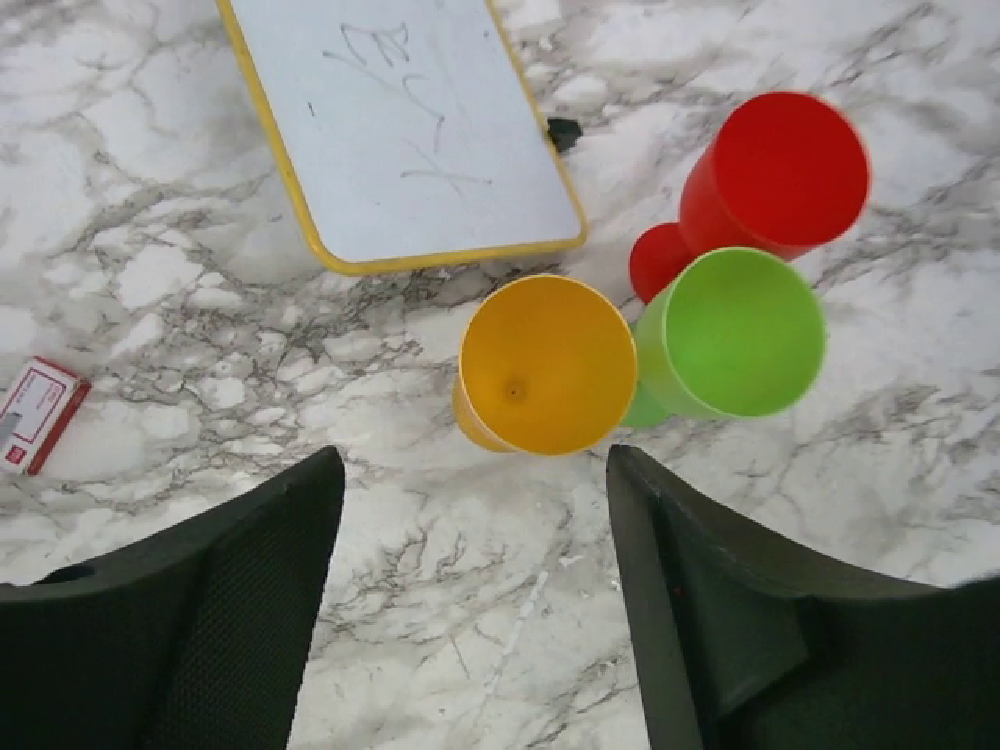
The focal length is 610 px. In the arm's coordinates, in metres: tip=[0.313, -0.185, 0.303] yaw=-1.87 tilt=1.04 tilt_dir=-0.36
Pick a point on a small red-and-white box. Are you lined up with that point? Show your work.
Small red-and-white box: at (42, 399)
Going straight down, the gripper lands at: (449, 476)
Gap right in the image ≈ -0.265 m
Gap up in the image ≈ 0.050 m
Image right, in the arm's axes = (cos(yaw), sin(yaw)) = (cos(-1.87), sin(-1.87)) = (-0.295, -0.956)
Image up, in the arm's axes = (-sin(yaw), cos(yaw)) = (0.956, -0.295)
Move = gap right · image right + gap up · image up = -0.265 · (-0.295, -0.956) + 0.050 · (0.956, -0.295) = (0.126, 0.239) m
Target = tip + move = (0.313, -0.185) + (0.126, 0.239) = (0.439, 0.054) m
Length of the move = √(0.126² + 0.239²) = 0.270 m
Lined up (within 0.02 m)? 0.270 ≥ 0.02, so no
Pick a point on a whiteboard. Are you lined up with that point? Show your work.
Whiteboard: at (417, 160)
Going straight down, the gripper lands at: (449, 476)
Gap right in the image ≈ -0.022 m
Gap up in the image ≈ 0.180 m
Image right, in the arm's axes = (cos(yaw), sin(yaw)) = (cos(-1.87), sin(-1.87)) = (-0.295, -0.956)
Image up, in the arm's axes = (-sin(yaw), cos(yaw)) = (0.956, -0.295)
Move = gap right · image right + gap up · image up = -0.022 · (-0.295, -0.956) + 0.180 · (0.956, -0.295) = (0.179, -0.032) m
Target = tip + move = (0.313, -0.185) + (0.179, -0.032) = (0.492, -0.217) m
Length of the move = √(0.179² + (-0.032)²) = 0.182 m
Lined up (within 0.02 m)? 0.182 ≥ 0.02, so no
